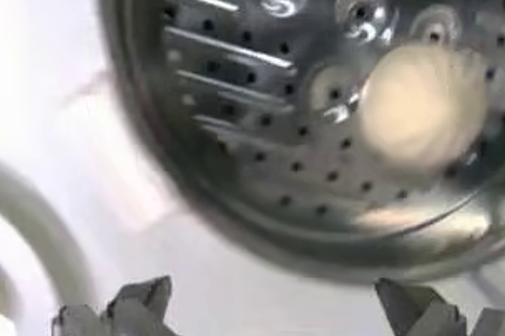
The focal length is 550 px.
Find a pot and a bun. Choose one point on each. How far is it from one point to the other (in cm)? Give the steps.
Pot: pixel (213, 69), depth ≈ 34.0 cm
Bun: pixel (426, 107), depth ≈ 30.9 cm
Difference in the image plane ≈ 12.6 cm
Depth difference = 34.0 - 30.9 = 3.1 cm
Distance = √(difference in the image plane² + depth difference²) = √(12.6² + 3.1²) = 13.0 cm
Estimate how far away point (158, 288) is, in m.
0.21
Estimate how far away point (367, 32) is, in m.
0.34
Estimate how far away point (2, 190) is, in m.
0.48
